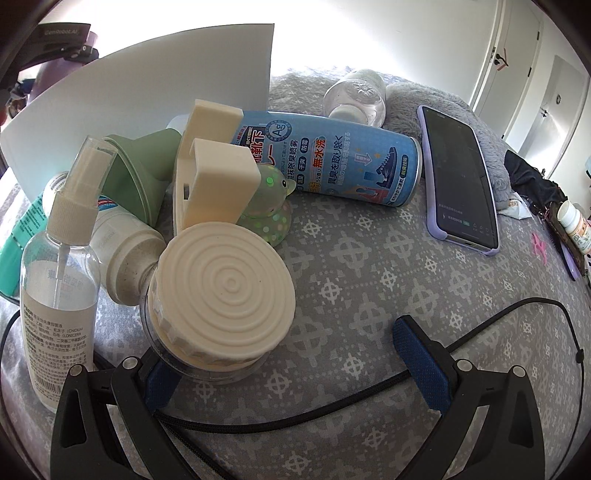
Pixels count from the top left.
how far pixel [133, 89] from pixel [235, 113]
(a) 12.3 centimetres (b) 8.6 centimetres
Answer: a
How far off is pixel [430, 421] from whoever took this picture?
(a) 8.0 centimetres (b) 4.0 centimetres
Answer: a
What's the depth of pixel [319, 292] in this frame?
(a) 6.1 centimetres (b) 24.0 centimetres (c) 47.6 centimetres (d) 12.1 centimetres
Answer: d
